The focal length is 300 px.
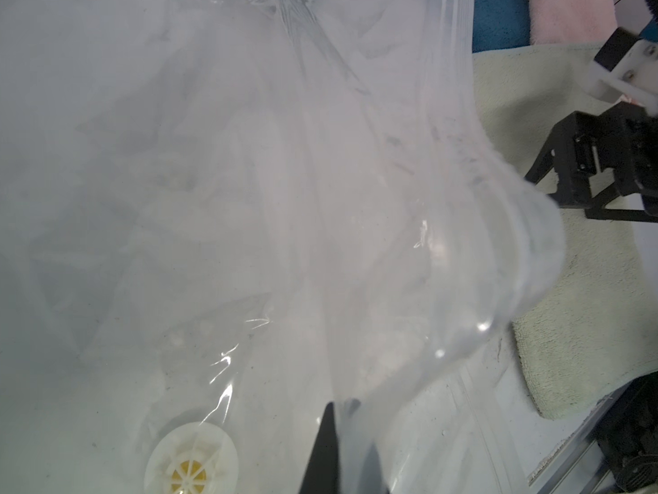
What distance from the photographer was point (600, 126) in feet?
0.721

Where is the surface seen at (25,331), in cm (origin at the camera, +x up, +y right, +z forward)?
(-4.6, -17.6, 17.7)

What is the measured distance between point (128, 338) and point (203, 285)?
2.05 inches

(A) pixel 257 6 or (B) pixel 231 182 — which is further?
(A) pixel 257 6

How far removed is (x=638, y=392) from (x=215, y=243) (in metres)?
0.435

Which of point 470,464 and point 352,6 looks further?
point 352,6

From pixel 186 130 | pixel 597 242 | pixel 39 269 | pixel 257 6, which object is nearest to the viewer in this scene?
pixel 39 269

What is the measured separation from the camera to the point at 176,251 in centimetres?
20.6

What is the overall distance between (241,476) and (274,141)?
8.73 inches

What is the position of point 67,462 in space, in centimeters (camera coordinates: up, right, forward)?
(-11.5, -14.9, 17.4)

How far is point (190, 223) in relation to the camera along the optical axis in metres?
0.211

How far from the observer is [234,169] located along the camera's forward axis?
225 millimetres

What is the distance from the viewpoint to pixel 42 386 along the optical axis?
6.92 inches

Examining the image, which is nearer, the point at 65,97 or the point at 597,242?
the point at 65,97

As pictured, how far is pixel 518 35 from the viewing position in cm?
31.6

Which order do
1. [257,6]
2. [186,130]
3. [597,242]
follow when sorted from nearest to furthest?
[186,130] < [257,6] < [597,242]

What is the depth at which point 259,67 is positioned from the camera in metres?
0.242

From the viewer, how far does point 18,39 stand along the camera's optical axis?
0.645 feet

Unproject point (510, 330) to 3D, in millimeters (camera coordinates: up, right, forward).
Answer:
(-73, 170, 283)

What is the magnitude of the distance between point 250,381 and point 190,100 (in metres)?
0.195

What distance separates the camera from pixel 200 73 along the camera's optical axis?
22.8 centimetres

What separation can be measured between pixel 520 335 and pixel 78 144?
14.98 inches

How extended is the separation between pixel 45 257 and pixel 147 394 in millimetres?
100
